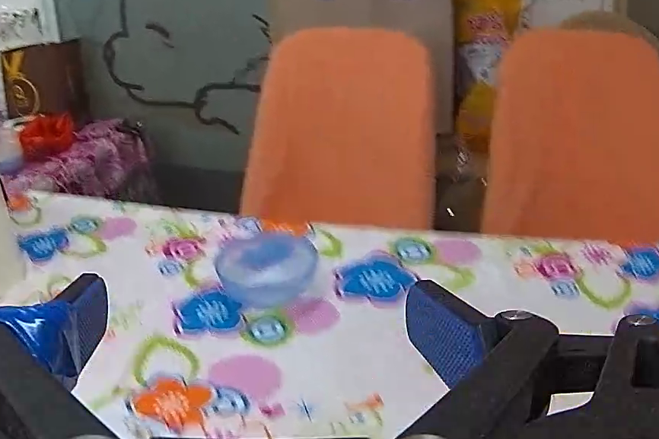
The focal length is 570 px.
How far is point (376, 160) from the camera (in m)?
1.022
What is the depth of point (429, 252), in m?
0.598
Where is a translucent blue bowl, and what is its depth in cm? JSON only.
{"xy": [269, 268], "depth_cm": 55.2}
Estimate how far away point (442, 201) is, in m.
1.215
